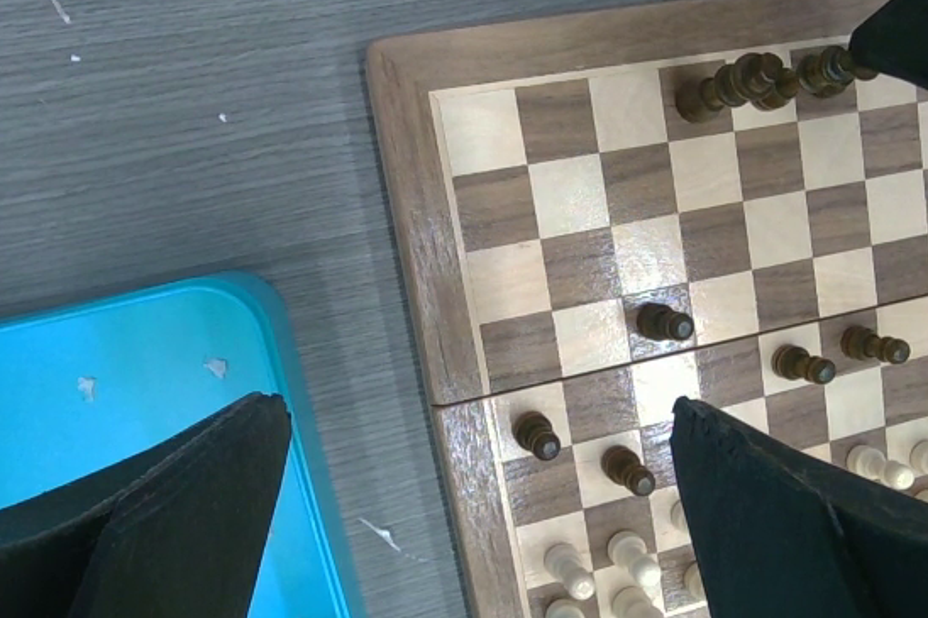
Please say whether the board square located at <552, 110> is narrow enough for gripper fingers that open to 7 cm. -> Yes
Seen from the wrist camera, is moving the board square toward the blue tray located at <29, 432> a move to the right or to the left? -> Left
Which direction, right or left, gets the blue tray located at <29, 432> over to the dark pawn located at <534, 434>? -> Right
Considering only the image's vertical axis, to reach the board square, which way does the blue tray located at <29, 432> need to move? -> Up
If the robot picked up the dark pawn and carried it over to the board square, would it move up or down in the image? -> Up
